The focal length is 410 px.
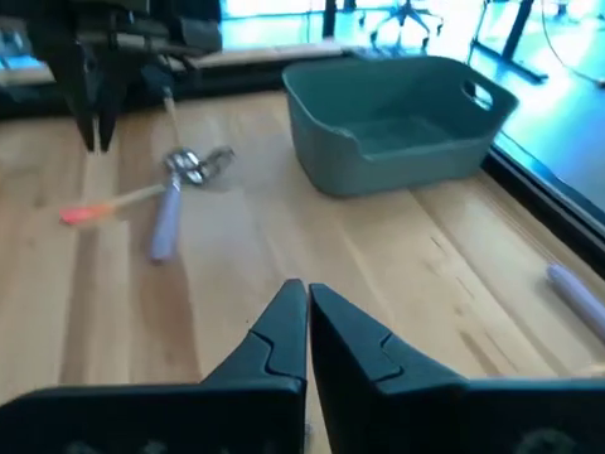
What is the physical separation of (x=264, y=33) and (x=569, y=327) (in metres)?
3.119

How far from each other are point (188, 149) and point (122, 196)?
0.316ft

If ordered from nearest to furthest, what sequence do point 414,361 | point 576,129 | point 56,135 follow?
point 414,361, point 56,135, point 576,129

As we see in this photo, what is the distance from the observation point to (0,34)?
0.259 metres

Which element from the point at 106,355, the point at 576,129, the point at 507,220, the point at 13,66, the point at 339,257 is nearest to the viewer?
the point at 106,355

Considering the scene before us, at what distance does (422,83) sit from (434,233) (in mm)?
205

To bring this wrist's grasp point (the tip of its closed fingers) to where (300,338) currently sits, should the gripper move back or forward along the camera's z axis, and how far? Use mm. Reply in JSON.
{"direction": "back", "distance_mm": 38}

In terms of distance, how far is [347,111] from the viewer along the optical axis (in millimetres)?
475

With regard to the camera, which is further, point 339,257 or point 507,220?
point 507,220

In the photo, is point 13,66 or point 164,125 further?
point 13,66

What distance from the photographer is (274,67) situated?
23.25 inches

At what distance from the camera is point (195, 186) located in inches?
15.76

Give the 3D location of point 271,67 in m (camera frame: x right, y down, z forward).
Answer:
(-0.045, -0.231, 0.589)

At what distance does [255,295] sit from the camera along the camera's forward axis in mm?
306

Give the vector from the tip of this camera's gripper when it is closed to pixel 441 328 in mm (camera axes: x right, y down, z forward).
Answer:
(95, 53, 186)

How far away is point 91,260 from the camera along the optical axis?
12.61 inches

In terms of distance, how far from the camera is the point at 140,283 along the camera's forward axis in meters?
0.308

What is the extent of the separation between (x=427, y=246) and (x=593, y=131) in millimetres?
2474

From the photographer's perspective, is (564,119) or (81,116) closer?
(81,116)

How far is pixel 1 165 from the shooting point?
1.337 ft

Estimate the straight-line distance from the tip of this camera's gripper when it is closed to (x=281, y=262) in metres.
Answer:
0.224

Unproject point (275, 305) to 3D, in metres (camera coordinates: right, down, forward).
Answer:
(-0.006, 0.017, 0.086)

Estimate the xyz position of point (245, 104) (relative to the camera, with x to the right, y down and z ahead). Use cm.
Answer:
(-7.6, -16.2, 53.3)

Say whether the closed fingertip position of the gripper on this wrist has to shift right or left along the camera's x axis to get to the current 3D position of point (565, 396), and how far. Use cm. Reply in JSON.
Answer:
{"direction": "right", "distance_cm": 1.9}

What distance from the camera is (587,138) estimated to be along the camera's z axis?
2227 millimetres

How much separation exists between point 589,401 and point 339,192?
0.354 meters

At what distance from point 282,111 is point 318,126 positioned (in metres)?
0.192
